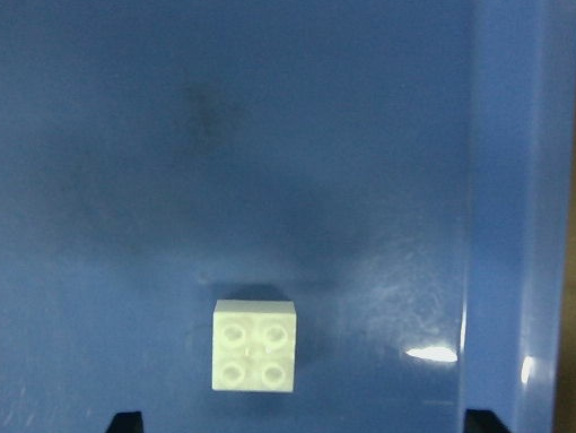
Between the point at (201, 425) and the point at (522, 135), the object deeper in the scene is the point at (201, 425).
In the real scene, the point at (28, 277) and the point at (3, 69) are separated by 8.9 cm, point to point.
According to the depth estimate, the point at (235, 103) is 22.1 cm from the camera.
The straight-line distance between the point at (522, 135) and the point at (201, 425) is 18.4 cm.
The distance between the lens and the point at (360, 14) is 21.9 cm.
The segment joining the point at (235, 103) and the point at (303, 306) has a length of 9.3 cm.
